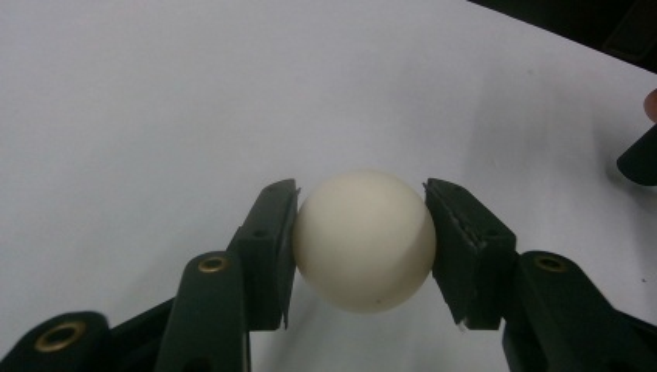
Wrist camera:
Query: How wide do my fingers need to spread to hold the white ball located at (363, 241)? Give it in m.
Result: roughly 0.033 metres
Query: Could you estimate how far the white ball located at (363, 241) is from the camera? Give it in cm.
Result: I'd estimate 6.9 centimetres.
